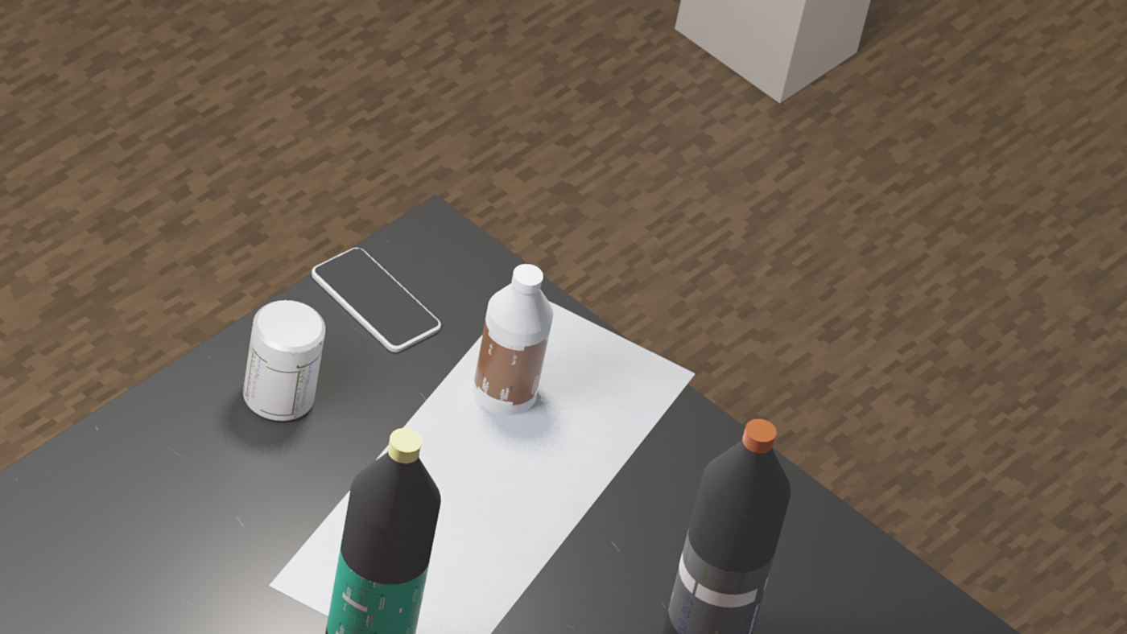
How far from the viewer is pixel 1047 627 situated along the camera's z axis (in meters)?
5.460

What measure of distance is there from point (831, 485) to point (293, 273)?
0.733 meters

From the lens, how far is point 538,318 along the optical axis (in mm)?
4629

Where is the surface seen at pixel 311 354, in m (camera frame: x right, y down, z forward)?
(-0.258, 0.038, 4.596)

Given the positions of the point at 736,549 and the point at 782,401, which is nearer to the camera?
the point at 736,549

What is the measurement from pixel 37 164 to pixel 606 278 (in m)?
0.743

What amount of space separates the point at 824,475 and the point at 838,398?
0.138m

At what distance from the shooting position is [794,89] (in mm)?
6071

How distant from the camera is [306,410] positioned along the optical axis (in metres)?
4.661

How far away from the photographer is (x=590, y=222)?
584.4cm

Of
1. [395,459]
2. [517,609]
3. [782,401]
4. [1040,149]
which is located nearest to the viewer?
[395,459]

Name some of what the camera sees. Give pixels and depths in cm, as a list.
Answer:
- phone (376,299): 479.2 cm
- bottle (385,543): 427.0 cm

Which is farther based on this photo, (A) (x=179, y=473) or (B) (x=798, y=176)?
(B) (x=798, y=176)

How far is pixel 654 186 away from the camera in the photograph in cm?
591.1

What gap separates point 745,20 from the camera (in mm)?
6030

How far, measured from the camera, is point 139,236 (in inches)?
224.37

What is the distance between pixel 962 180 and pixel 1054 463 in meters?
0.513

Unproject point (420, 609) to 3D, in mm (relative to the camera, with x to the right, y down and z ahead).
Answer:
(-139, 285, 4390)
